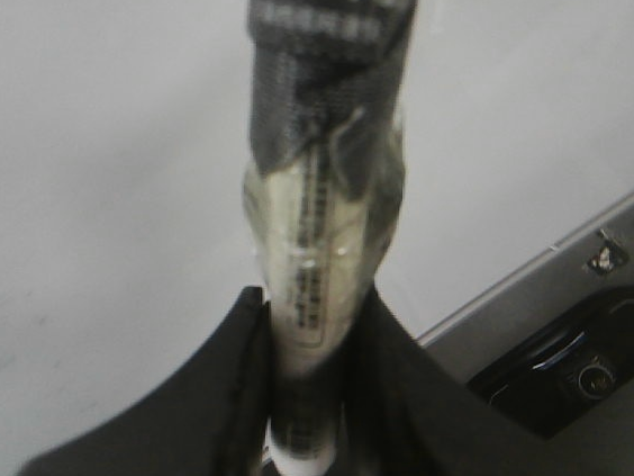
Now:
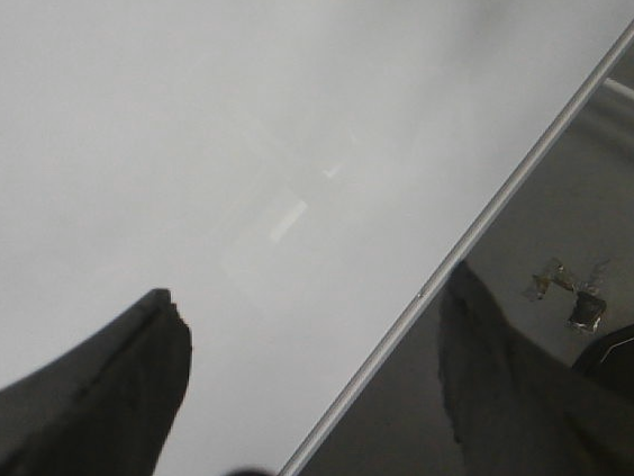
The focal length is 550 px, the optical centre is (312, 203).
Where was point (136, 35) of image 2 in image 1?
out of view
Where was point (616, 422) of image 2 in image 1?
on the gripper
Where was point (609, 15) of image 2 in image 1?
out of view
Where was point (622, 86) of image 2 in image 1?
out of view
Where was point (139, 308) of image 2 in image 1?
on the gripper
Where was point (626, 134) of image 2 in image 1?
out of view
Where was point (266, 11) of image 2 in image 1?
out of view
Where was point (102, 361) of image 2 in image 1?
on the gripper
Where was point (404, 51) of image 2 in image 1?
out of view
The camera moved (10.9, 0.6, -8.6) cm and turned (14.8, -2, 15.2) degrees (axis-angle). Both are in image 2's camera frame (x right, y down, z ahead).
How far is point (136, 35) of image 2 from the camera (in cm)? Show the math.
Same point in image 1: out of view, so can't triangulate
Estimated depth ≈ 28.2 cm
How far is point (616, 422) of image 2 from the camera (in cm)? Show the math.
Same point in image 1: it moves with the camera, so can't triangulate
Estimated depth ≈ 7.0 cm
